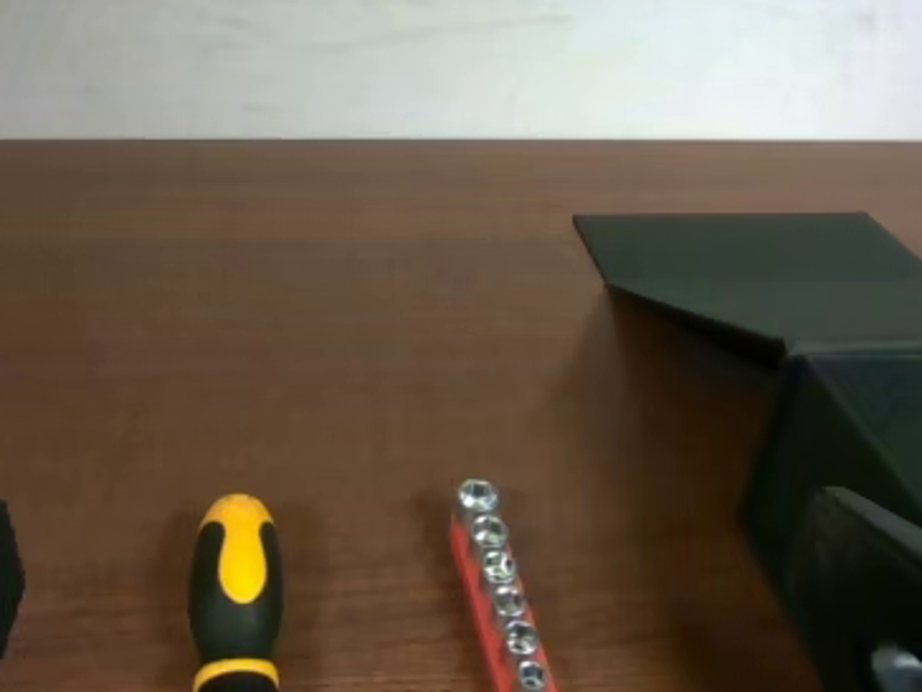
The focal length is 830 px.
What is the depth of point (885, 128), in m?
0.674
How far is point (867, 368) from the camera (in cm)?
29.2
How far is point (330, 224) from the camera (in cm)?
52.6
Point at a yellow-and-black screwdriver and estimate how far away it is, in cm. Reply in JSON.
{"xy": [239, 551], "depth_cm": 26.6}
